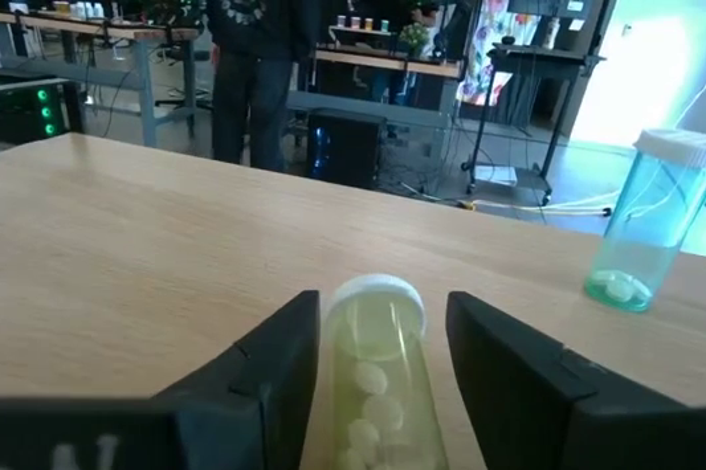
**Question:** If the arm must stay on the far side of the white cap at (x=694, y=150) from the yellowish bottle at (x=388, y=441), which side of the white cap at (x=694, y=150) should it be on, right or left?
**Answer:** right

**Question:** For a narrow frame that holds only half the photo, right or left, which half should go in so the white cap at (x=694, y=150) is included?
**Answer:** right

